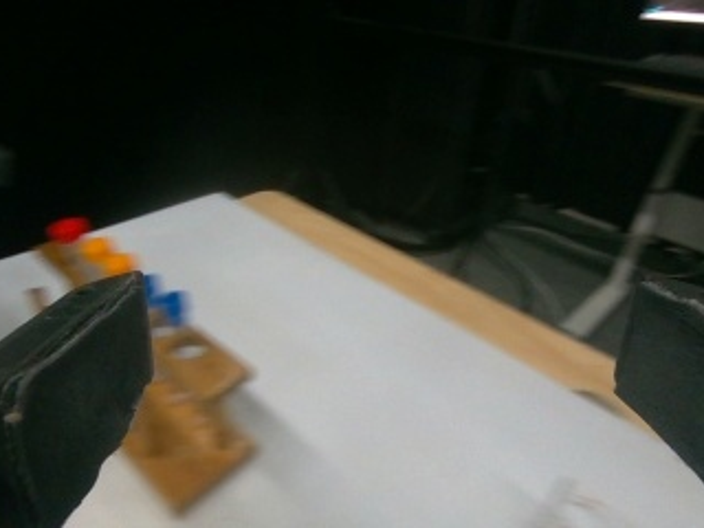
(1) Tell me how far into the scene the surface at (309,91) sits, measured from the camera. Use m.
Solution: 1.49m
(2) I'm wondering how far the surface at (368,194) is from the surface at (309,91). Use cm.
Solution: 42cm
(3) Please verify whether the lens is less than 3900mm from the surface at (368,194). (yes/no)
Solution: yes
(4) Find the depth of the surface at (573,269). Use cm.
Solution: 179cm
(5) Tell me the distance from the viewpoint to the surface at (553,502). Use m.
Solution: 0.33m
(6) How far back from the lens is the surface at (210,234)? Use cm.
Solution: 61cm
